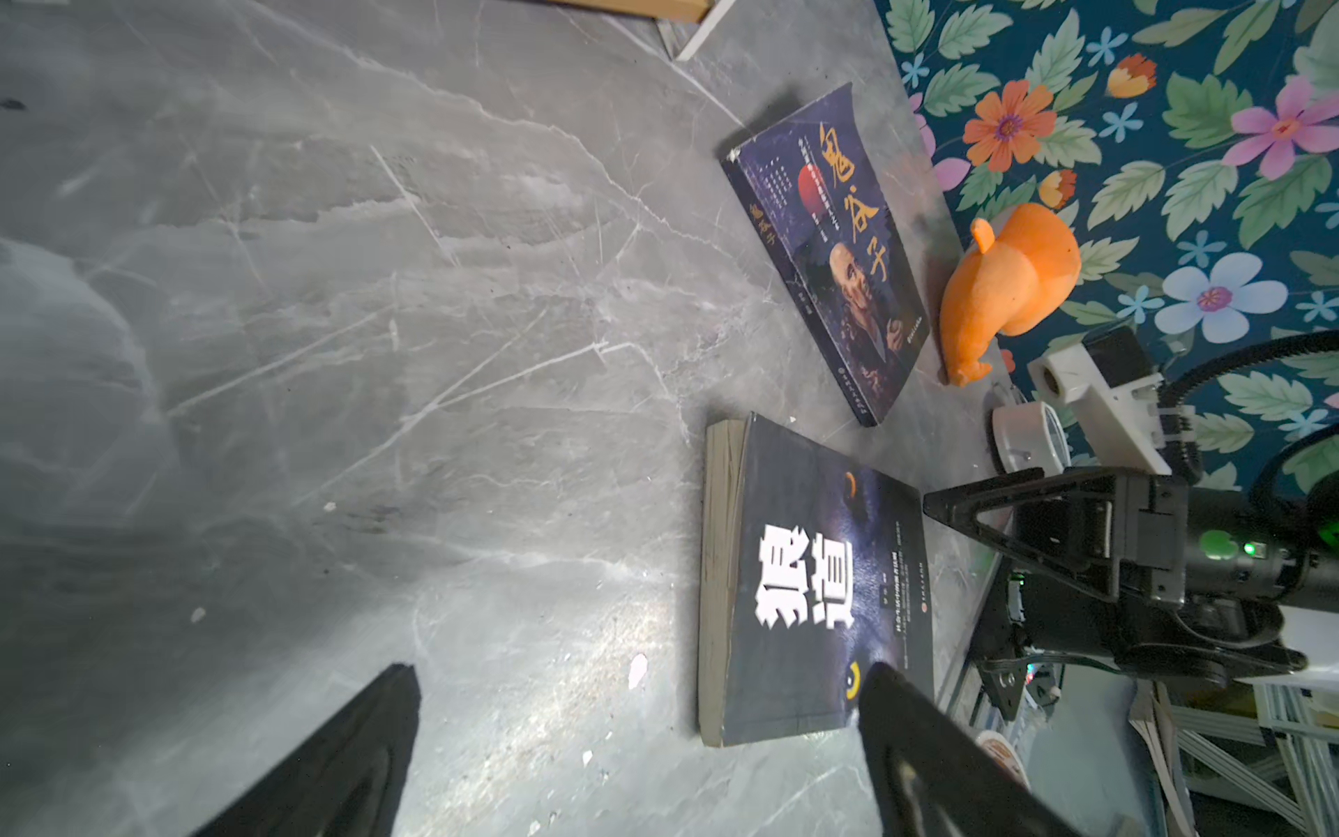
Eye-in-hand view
### If y counts upward from the bottom of the image, does max(y of the book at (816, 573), y of the orange plush toy) equal the y of the book?
no

### Pushed sideways the short way to the frame's border, which border does the orange plush toy hit, left or right?
right

### To push the orange plush toy off the nearer of the photo's left and right edges, which side of it do I poke, left or right?
left

